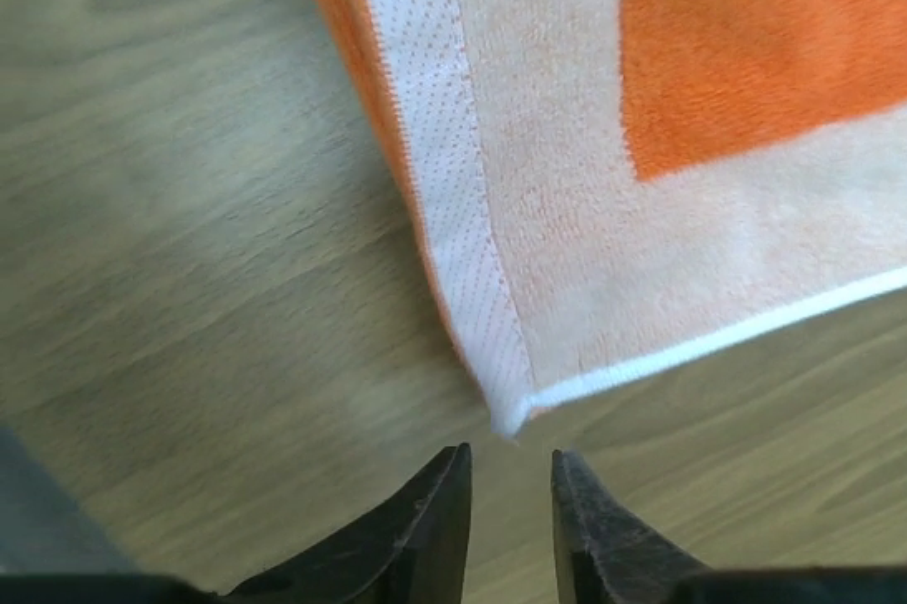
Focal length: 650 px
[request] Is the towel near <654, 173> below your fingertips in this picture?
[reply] no
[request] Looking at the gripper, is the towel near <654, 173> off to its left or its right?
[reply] right
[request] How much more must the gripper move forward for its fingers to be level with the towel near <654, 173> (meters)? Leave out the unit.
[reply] 0.05
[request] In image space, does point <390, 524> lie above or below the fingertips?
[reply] below
